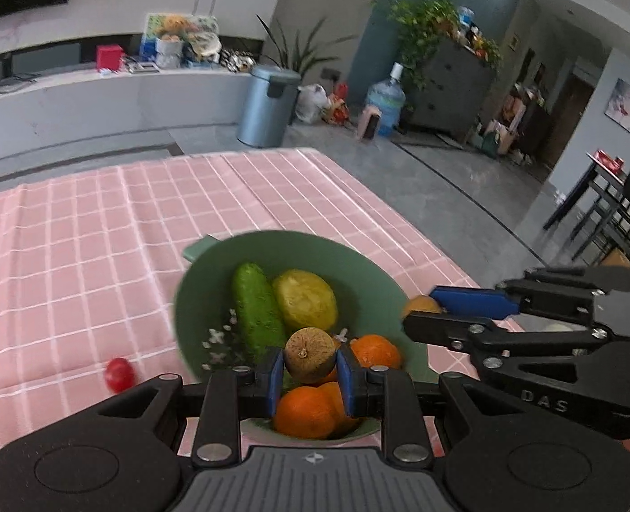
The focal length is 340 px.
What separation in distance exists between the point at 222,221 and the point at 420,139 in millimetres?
2658

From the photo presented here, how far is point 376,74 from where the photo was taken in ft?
7.73

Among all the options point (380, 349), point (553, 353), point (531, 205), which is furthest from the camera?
point (531, 205)

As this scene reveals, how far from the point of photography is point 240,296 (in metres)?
0.27

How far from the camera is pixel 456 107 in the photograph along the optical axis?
107.57 inches

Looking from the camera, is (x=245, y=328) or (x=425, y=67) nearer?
(x=245, y=328)

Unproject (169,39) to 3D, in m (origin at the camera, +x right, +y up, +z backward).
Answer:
(-0.722, 1.103, -1.311)

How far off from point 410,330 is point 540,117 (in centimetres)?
539.2

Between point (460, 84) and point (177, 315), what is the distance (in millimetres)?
3136

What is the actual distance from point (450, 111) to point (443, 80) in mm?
399

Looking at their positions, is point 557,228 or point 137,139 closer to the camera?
point 137,139

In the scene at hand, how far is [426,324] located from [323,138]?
6.360 feet

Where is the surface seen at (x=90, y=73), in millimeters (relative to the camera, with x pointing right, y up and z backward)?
(-1069, 894, -1159)

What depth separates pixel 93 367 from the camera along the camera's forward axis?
22.5 cm

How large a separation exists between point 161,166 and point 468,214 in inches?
67.00

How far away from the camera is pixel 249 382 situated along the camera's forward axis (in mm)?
107

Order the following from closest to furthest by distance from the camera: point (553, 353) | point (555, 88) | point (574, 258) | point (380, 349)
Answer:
point (553, 353) → point (380, 349) → point (574, 258) → point (555, 88)

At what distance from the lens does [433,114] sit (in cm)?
262.0

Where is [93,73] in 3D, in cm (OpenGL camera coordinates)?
(-105.6, 89.6, -116.5)

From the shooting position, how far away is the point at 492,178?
2609mm

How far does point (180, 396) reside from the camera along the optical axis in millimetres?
89

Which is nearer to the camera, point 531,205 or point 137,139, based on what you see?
point 137,139

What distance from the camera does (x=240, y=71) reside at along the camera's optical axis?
159.1cm
